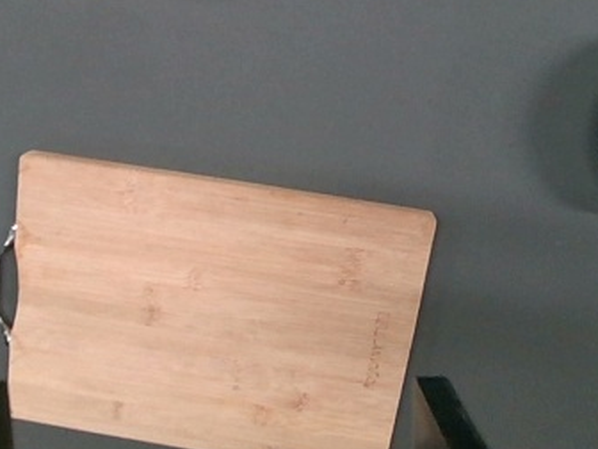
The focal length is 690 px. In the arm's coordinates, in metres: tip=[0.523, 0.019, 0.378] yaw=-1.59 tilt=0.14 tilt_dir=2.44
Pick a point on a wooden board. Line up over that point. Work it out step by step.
Wooden board: pixel (200, 314)
Where the gripper would land: (287, 147)
Gap right in the image ≈ -0.071 m
Gap up in the image ≈ -0.137 m
Image right, in the arm's axes = (cos(yaw), sin(yaw)) = (cos(-1.59), sin(-1.59)) = (-0.019, -1.000)
Image up, in the arm's axes = (-sin(yaw), cos(yaw)) = (1.000, -0.019)
Move = gap right × image right + gap up × image up = -0.071 × (-0.019, -1.000) + (-0.137) × (1.000, -0.019) = (-0.136, 0.074) m
Target = tip + move = (0.523, 0.019) + (-0.136, 0.074) = (0.387, 0.093) m
Length of the move = √((-0.136)² + 0.074²) = 0.155 m
Lined up before moving (within 0.02 m)? 0.155 ≥ 0.02, so no
